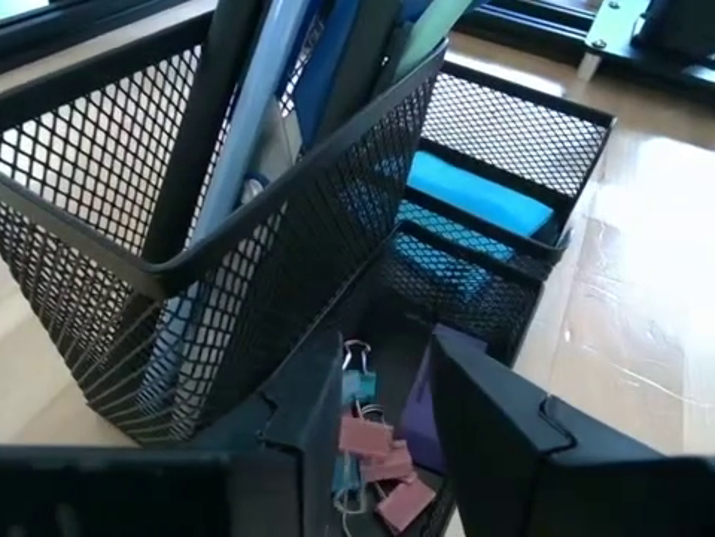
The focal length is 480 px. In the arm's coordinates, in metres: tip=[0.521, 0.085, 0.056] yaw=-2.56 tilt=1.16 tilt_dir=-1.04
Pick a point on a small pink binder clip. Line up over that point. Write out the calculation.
Small pink binder clip: pixel (393, 467)
Where the gripper would land: (357, 452)
Gap right in the image ≈ 0.011 m
Gap up in the image ≈ -0.003 m
Image right, in the arm's axes = (cos(yaw), sin(yaw)) = (cos(-2.56), sin(-2.56)) = (-0.836, -0.549)
Image up, in the arm's axes = (-sin(yaw), cos(yaw)) = (0.549, -0.836)
Move = gap right * image right + gap up * image up = 0.011 * (-0.836, -0.549) + (-0.003) * (0.549, -0.836) = (-0.011, -0.004) m
Goal = tip + move = (0.521, 0.085) + (-0.011, -0.004) = (0.510, 0.081) m
Distance to move = sqrt((-0.011)^2 + (-0.004)^2) = 0.012 m
Already lined up (within 0.02 m)? 0.012 < 0.02, so yes
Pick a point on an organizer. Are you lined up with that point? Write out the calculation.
Organizer: pixel (49, 217)
Where the gripper would land: (357, 452)
Gap right in the image ≈ -0.058 m
Gap up in the image ≈ -0.010 m (measured parallel to the ground, though from here the point appears above the landing spot)
Image right, in the arm's axes = (cos(yaw), sin(yaw)) = (cos(-2.56), sin(-2.56)) = (-0.836, -0.549)
Image up, in the arm's axes = (-sin(yaw), cos(yaw)) = (0.549, -0.836)
Move = gap right * image right + gap up * image up = -0.058 * (-0.836, -0.549) + (-0.010) * (0.549, -0.836) = (0.043, 0.040) m
Goal = tip + move = (0.521, 0.085) + (0.043, 0.040) = (0.564, 0.125) m
Distance to move = sqrt(0.043^2 + 0.040^2) = 0.059 m
Lined up (within 0.02 m)? 0.059 >= 0.02, so no
